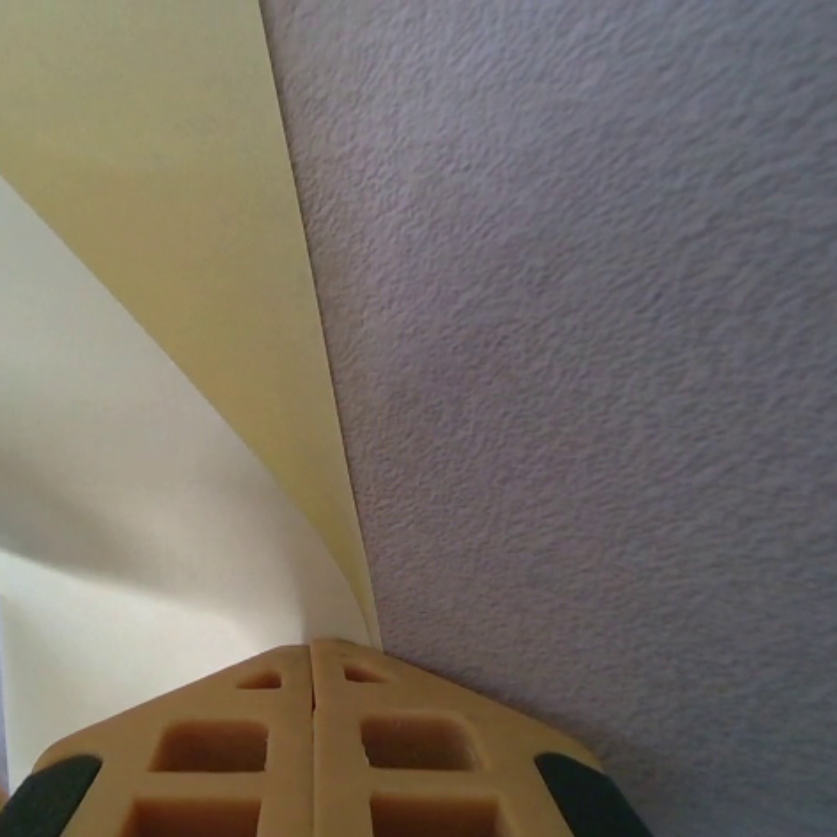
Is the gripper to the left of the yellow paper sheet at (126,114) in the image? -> No.
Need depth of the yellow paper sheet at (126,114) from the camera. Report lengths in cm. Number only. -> 6.7
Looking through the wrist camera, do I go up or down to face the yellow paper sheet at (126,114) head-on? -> up
